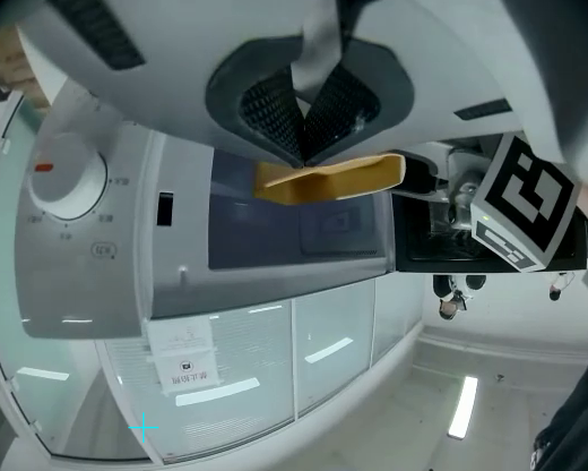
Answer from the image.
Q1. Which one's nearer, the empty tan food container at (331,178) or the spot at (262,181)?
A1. the spot at (262,181)

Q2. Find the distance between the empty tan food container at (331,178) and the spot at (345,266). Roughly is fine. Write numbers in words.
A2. one hundred twenty-nine millimetres

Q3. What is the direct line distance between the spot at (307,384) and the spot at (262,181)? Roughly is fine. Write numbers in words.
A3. one thousand five hundred thirty-eight millimetres

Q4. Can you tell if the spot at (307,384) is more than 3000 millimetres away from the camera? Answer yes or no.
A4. no

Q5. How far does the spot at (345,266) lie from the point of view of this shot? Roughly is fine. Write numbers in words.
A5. two hundred four millimetres

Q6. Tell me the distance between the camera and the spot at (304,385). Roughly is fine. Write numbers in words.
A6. one thousand seventy millimetres

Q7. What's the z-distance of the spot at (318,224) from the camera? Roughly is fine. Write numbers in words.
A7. four hundred sixty-six millimetres

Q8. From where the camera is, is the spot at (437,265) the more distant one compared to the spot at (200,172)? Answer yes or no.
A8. yes

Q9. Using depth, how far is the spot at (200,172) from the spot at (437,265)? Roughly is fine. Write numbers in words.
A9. three hundred thirty millimetres

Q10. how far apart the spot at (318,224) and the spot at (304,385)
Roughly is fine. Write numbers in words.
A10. one thousand three hundred fifty-six millimetres

